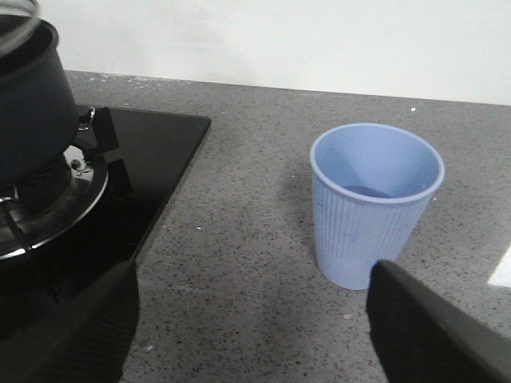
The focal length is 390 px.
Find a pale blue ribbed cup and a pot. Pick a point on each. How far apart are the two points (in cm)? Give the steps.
Pale blue ribbed cup: at (376, 200), depth ~ 22.2 cm
Pot: at (32, 104), depth ~ 28.0 cm
Gap across the image ~ 23.7 cm
Depth gap = 28.0 - 22.2 = 5.8 cm
Total distance = sqrt(gap across the image**2 + depth gap**2) = sqrt(23.7**2 + 5.8**2) = 24.4 cm
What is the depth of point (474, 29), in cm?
44.5
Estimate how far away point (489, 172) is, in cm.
40.0
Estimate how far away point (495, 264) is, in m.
0.32
